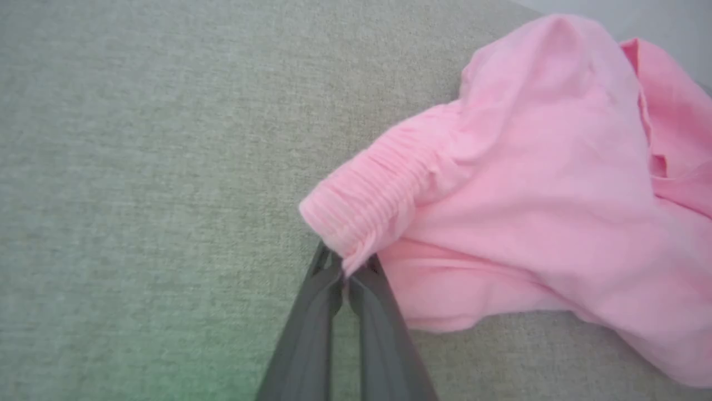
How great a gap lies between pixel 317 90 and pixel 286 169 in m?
0.047

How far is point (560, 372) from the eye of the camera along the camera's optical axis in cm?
11.0

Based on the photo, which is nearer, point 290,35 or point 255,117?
point 255,117

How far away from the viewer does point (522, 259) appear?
3.95 inches

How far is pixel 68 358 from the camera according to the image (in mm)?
77

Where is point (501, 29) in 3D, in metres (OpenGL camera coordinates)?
(0.119, 0.133, -0.214)

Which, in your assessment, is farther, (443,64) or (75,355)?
(443,64)

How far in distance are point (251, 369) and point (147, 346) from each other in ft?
0.106

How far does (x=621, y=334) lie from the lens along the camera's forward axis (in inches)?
4.52

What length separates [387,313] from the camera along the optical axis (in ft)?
0.211

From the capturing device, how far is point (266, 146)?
0.114 m

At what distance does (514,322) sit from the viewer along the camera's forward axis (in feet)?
0.364

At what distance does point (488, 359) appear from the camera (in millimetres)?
104

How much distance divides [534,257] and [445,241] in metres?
0.034

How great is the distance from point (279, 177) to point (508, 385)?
121 mm

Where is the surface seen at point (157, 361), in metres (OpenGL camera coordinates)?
(-0.060, -0.051, -0.081)

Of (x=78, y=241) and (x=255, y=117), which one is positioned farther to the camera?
(x=255, y=117)

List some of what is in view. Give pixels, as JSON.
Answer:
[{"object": "garment", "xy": [528, 195]}]
